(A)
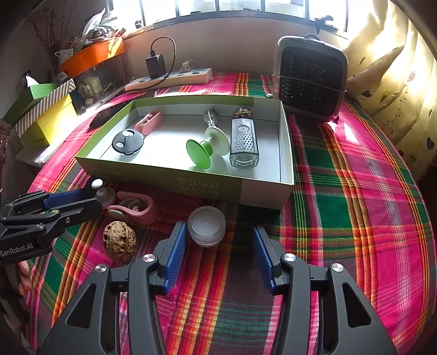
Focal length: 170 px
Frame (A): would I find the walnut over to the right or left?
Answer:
left
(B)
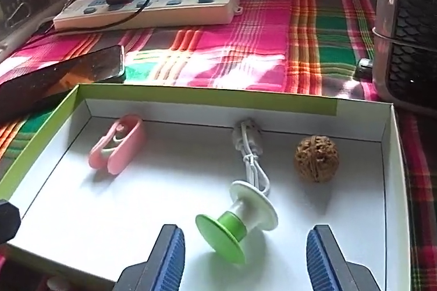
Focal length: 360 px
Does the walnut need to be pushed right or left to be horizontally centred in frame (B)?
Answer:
left
